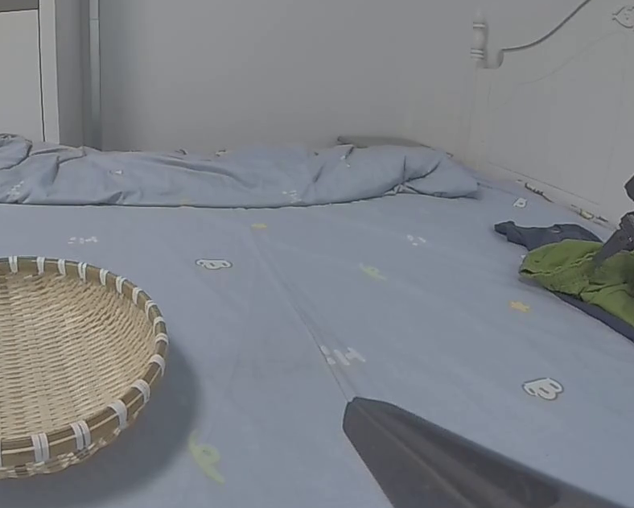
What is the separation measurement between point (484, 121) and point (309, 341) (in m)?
1.402

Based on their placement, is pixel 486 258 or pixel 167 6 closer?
pixel 486 258

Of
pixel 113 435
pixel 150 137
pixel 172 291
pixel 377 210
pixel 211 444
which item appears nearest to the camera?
pixel 113 435

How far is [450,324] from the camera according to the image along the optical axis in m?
0.567

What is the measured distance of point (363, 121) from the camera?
206.4 cm

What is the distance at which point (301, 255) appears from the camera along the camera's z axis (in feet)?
2.282

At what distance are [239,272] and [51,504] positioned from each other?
416mm

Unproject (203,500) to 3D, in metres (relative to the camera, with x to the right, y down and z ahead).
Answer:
(-0.069, 0.179, 0.273)

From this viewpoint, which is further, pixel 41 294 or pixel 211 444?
pixel 41 294

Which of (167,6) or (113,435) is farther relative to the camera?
(167,6)

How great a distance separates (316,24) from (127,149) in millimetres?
1050

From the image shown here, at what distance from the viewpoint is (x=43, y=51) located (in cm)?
101.6

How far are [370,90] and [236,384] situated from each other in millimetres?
1896

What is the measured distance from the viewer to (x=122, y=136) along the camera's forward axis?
167.5 centimetres

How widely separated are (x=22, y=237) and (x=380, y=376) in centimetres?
59.0

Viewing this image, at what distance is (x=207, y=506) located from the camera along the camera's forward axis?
0.269m

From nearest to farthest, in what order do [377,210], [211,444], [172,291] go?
[211,444], [172,291], [377,210]

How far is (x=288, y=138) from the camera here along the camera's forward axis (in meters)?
1.950

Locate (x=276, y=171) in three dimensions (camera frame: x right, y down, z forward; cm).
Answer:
(-9.0, -19.2, 98.3)

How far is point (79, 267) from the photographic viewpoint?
389 millimetres

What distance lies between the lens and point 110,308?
1.266ft

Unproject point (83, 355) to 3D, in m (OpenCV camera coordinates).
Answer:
(-0.224, 0.108, 0.366)

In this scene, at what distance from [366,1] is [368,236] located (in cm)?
152.3
